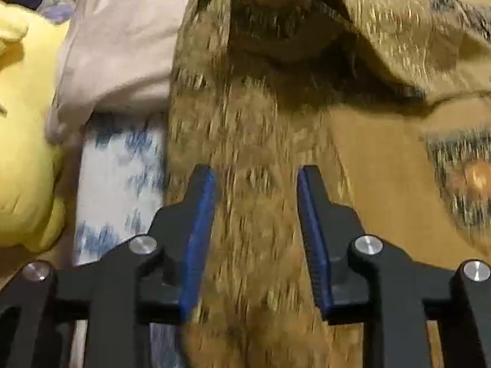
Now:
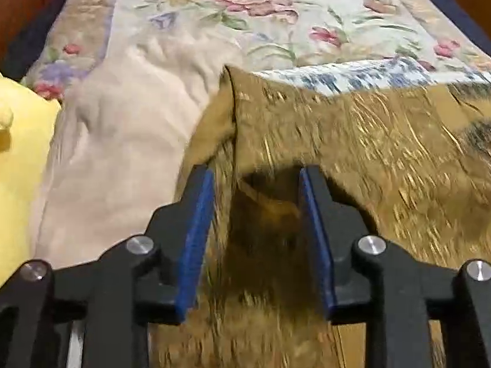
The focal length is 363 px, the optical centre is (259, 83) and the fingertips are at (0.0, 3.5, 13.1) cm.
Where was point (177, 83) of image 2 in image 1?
out of view
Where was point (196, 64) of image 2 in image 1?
out of view
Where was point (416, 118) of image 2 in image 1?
out of view
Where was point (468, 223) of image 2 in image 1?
[435, 51]
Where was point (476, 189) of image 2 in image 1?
[437, 22]
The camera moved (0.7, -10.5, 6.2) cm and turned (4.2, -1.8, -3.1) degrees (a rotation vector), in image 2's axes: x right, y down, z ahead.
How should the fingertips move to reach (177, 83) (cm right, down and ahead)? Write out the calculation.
Same point in image 1: out of view, so can't triangulate
Depth by eye: about 29.4 cm
Right of the camera = (x - centre x) * depth / focal length = (177 - 259) * 29.4 / 363 = -6.6 cm
Down from the camera = (y - centre y) * depth / focal length = (83 - 83) * 29.4 / 363 = 0.0 cm
From the fingertips = (right, down, depth) - fingertips = (-6.6, 0.0, 29.4) - (0.0, 3.5, 13.1) = (-6.6, -3.5, 16.3) cm
Between the fingers? no
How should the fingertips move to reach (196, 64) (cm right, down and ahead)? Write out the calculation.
Same point in image 1: out of view, so can't triangulate
Depth by eye: about 30.8 cm
Right of the camera = (x - centre x) * depth / focal length = (196 - 259) * 30.8 / 363 = -5.3 cm
Down from the camera = (y - centre y) * depth / focal length = (64 - 83) * 30.8 / 363 = -1.6 cm
From the fingertips = (right, down, depth) - fingertips = (-5.3, -1.6, 30.8) - (0.0, 3.5, 13.1) = (-5.3, -5.1, 17.7) cm
Between the fingers? no
